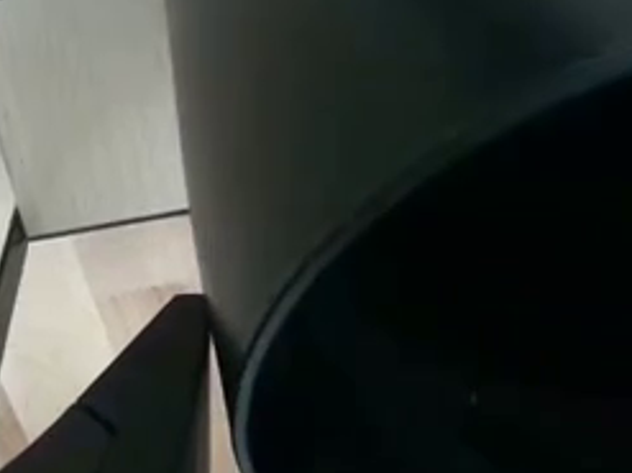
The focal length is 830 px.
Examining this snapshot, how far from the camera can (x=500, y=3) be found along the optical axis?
7.6 centimetres

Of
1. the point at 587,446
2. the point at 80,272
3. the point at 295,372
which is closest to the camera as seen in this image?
the point at 295,372

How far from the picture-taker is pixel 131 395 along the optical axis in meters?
0.07

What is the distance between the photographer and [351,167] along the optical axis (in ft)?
0.23

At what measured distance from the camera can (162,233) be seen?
0.28m

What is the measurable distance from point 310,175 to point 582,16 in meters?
0.03

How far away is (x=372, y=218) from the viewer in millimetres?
69

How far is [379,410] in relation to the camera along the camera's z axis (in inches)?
3.11

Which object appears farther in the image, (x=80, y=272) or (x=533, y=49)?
(x=80, y=272)

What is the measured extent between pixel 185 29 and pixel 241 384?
0.201ft

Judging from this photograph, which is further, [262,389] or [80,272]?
[80,272]

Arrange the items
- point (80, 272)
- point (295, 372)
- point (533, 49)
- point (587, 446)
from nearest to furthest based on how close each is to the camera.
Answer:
point (533, 49) → point (295, 372) → point (587, 446) → point (80, 272)

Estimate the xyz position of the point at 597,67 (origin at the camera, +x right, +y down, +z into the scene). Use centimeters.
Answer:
(2.1, -1.3, 6.7)

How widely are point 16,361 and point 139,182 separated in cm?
11.6

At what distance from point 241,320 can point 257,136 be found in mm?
20

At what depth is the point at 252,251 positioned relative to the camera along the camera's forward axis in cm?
7.8

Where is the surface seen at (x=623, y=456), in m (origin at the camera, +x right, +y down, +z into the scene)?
(0.039, 0.028, 0.117)

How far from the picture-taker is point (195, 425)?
7.4 cm

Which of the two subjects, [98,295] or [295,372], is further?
[98,295]

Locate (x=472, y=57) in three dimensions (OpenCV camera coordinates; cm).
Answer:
(1.3, -1.5, 7.2)

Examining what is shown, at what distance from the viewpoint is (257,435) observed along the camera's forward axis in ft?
0.28

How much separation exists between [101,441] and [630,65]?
51mm
